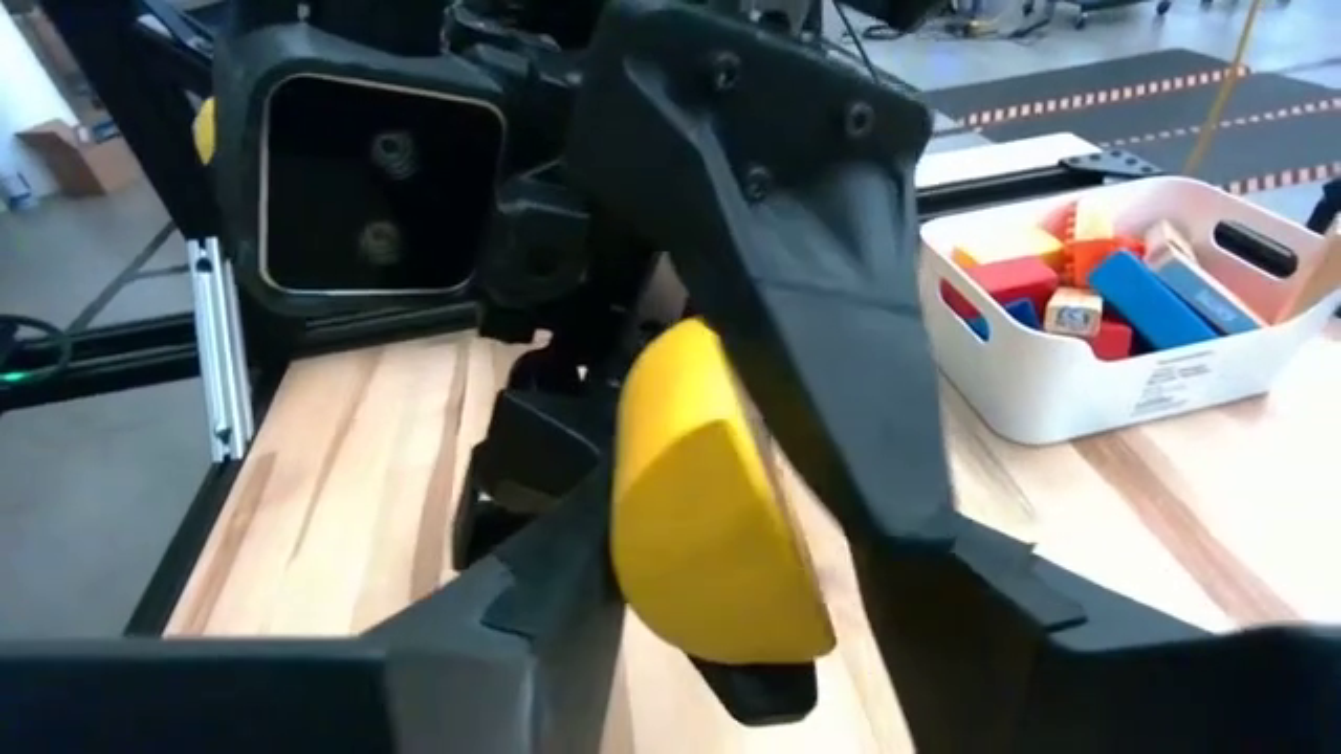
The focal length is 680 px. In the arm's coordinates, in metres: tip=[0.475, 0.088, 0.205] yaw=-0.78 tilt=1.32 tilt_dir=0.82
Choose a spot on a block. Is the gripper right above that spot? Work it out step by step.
Block: at (702, 493)
Going straight down, the gripper lands at: (747, 496)
Offset right in the image ≈ -0.005 m
Offset up in the image ≈ -0.022 m
Image right, in the arm's axes = (cos(yaw), sin(yaw)) = (cos(-0.78), sin(-0.78)) = (0.711, -0.703)
Image up, in the arm's axes = (-sin(yaw), cos(yaw)) = (0.703, 0.711)
Move = offset right · image right + offset up · image up = -0.005 · (0.711, -0.703) + (-0.022) · (0.703, 0.711) = (-0.019, -0.012) m
Goal = tip + move = (0.475, 0.088) + (-0.019, -0.012) = (0.456, 0.076) m
Length of the move = √((-0.019)² + (-0.012)²) = 0.022 m
Lined up (within 0.02 m)? 0.022 ≥ 0.02, so no
